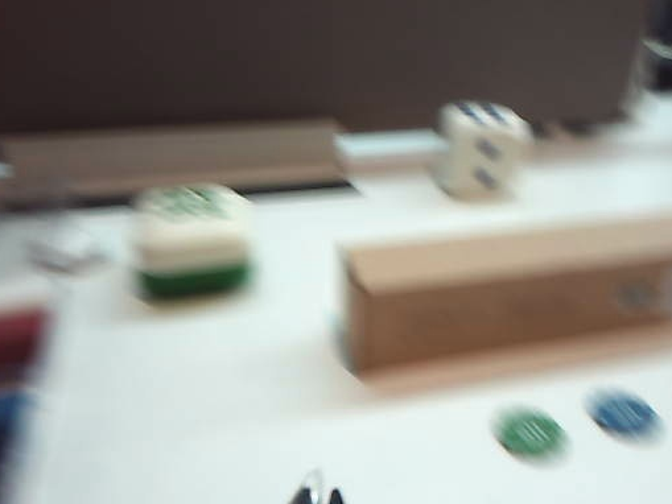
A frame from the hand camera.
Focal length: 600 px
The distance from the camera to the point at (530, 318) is 388mm.
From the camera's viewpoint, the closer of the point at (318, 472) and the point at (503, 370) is the point at (318, 472).
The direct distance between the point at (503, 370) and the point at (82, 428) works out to 255mm.
